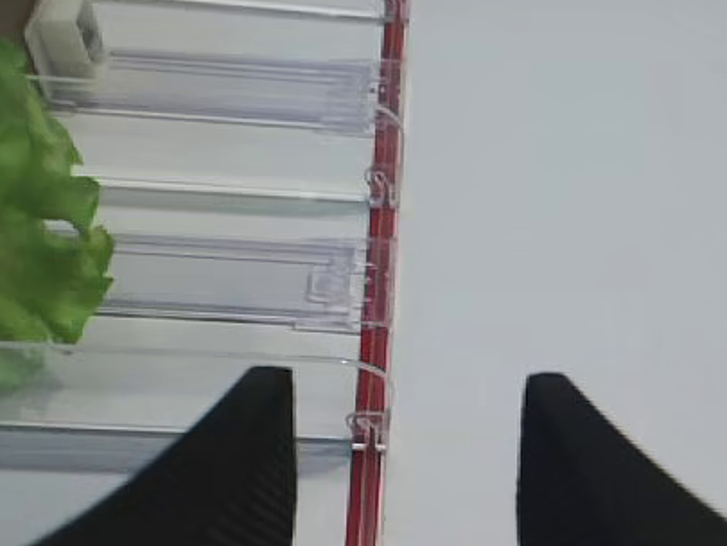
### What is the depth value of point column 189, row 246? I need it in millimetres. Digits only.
348

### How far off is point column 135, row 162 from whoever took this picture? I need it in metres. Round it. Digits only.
0.37

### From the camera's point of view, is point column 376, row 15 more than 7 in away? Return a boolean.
True

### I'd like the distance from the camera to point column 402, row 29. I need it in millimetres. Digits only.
423

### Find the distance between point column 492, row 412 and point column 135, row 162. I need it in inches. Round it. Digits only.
7

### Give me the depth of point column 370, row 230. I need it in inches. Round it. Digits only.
14

